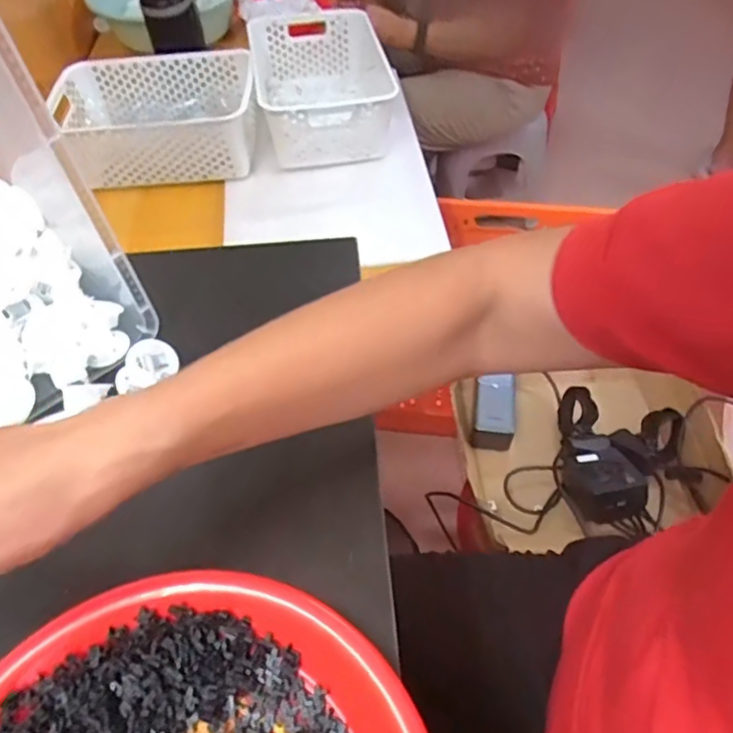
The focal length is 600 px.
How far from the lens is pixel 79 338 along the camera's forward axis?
1.336 ft

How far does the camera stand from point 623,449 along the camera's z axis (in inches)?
30.52

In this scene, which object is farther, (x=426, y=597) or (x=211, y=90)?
(x=211, y=90)

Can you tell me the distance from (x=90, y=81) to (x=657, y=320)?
1034mm

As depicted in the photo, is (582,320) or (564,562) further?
(564,562)

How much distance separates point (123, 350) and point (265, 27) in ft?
2.750

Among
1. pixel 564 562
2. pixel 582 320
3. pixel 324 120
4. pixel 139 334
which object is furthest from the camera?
pixel 324 120

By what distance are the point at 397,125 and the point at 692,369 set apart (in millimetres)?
773

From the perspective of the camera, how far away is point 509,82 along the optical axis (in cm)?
128.6

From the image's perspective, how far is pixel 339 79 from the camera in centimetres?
109.5

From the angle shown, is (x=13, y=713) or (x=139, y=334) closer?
(x=13, y=713)

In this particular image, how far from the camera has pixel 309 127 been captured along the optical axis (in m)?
0.911

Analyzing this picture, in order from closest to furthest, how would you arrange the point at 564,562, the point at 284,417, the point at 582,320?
the point at 582,320 < the point at 284,417 < the point at 564,562

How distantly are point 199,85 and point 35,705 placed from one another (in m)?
0.946

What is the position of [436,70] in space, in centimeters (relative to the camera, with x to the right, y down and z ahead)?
(15.2, -64.5, 130.1)

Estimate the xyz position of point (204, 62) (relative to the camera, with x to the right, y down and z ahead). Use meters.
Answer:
(-0.261, -0.490, 0.963)

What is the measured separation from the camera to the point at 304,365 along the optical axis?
0.280 m

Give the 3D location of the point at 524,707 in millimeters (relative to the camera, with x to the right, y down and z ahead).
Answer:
(124, 267, 468)

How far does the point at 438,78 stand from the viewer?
125.8cm

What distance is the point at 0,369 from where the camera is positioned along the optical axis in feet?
1.278

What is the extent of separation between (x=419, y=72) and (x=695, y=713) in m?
1.281

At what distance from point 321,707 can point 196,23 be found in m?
1.115

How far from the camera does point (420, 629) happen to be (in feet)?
1.672
